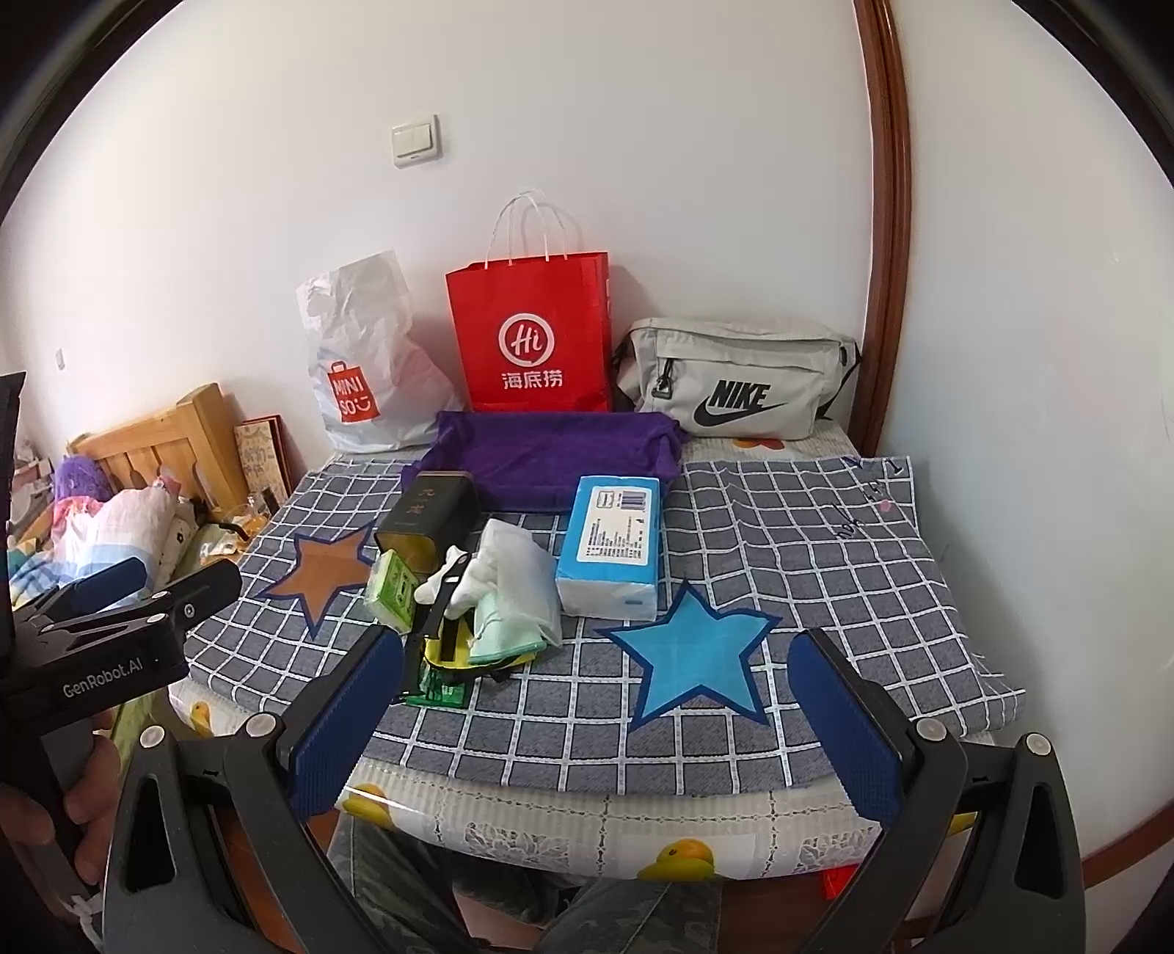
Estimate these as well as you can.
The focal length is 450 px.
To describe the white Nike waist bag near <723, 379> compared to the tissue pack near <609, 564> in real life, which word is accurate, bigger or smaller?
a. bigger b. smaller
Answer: a
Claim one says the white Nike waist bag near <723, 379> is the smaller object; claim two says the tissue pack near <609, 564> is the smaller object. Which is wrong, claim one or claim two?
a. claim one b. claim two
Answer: a
